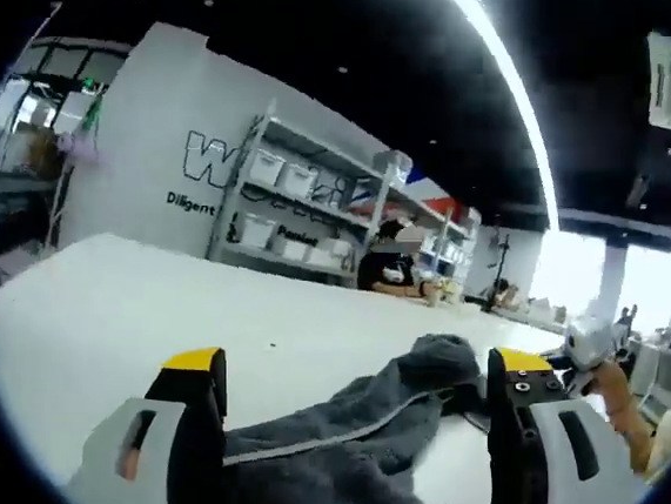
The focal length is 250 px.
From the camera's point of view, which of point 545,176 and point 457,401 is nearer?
point 457,401

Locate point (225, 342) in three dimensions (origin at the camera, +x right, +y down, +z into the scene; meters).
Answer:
(-0.166, 0.135, 0.330)

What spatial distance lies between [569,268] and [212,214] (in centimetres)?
687.7

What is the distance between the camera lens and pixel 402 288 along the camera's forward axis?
1461 mm

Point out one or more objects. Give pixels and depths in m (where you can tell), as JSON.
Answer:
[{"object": "grey towel", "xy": [363, 425], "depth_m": 0.200}, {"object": "white desk", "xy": [116, 314]}]

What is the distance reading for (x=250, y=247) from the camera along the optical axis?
212.8 centimetres

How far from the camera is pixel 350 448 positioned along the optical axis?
0.15m

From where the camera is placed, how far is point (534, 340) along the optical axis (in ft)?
3.02

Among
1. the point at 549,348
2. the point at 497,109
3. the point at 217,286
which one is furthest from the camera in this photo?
the point at 497,109

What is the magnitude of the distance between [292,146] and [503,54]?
2.22 metres

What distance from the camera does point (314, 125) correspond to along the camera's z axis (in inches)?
110.21

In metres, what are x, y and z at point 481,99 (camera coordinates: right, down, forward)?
(1.554, -1.661, 1.991)

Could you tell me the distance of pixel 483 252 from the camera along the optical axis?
205.97 inches

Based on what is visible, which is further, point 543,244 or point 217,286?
point 543,244

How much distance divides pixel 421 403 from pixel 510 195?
509.4 centimetres

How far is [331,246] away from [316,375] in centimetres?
232.7

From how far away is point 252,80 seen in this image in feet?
7.22

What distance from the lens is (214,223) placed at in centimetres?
235.4
